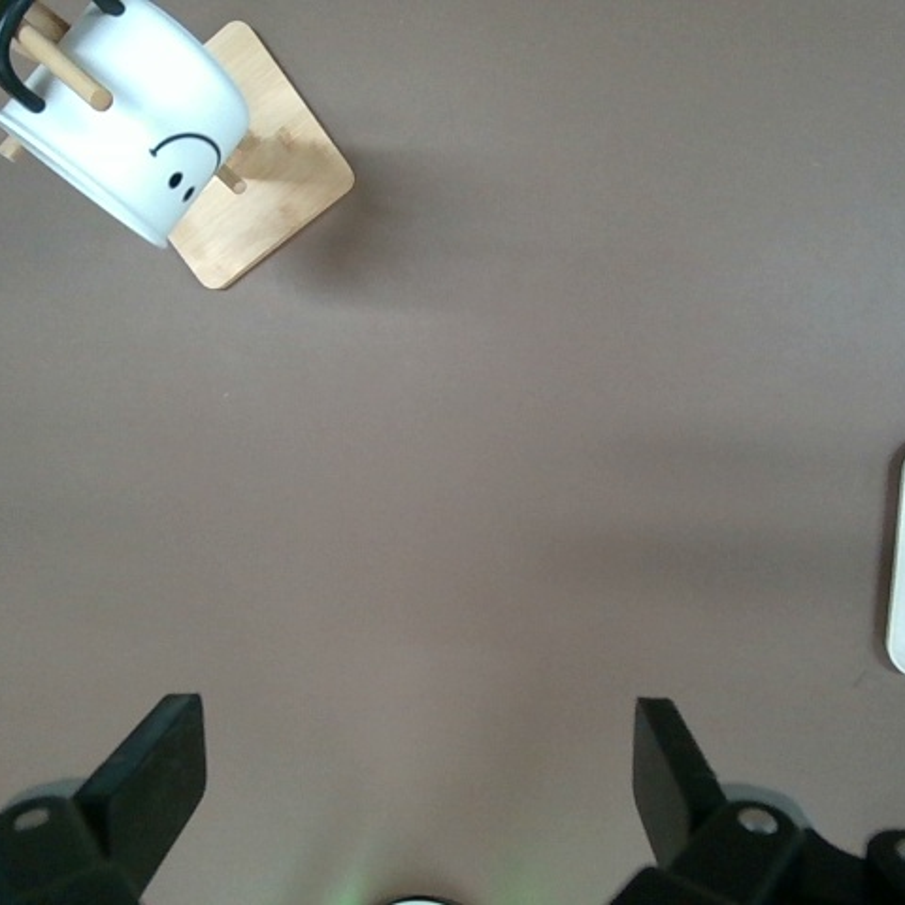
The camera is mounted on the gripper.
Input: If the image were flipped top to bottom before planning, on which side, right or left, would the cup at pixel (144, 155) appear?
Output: left
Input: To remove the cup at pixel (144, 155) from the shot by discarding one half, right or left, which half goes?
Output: left
